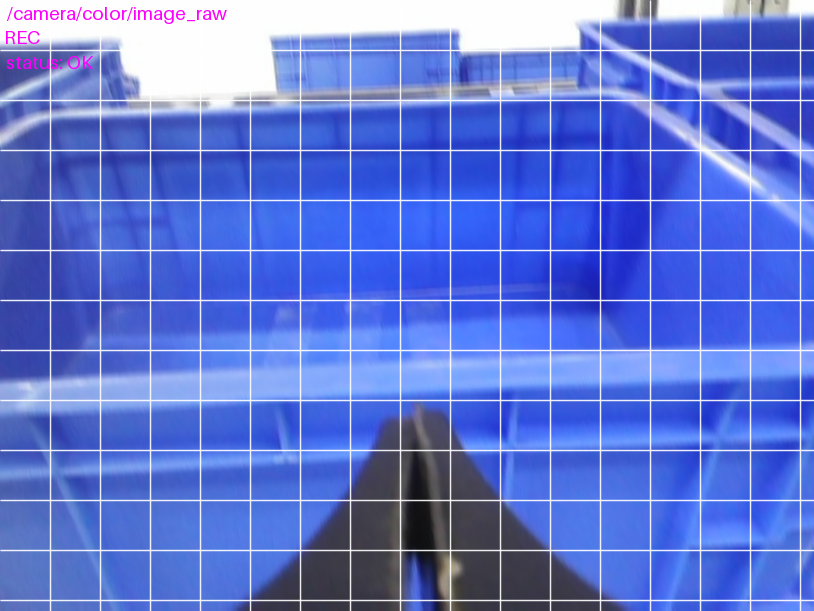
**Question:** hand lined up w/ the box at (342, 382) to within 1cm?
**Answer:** nope

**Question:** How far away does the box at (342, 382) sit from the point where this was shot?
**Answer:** around 16.8cm

